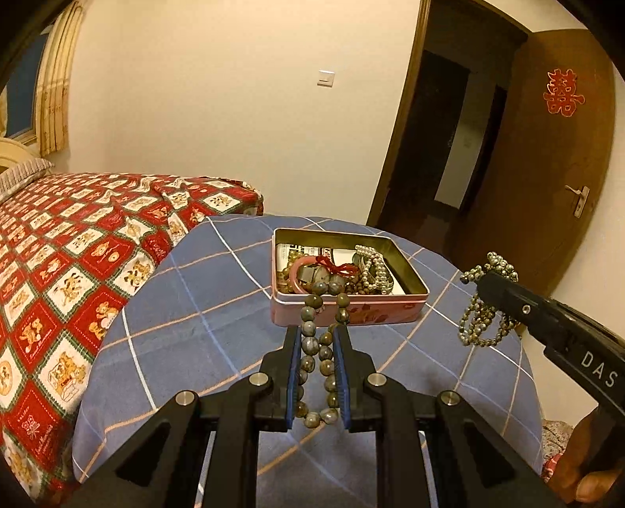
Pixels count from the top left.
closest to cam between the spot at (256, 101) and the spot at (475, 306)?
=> The spot at (475, 306).
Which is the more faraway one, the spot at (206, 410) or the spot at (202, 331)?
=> The spot at (202, 331).
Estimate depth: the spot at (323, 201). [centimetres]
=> Roughly 152.2 cm.
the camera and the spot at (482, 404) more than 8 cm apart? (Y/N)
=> Y.
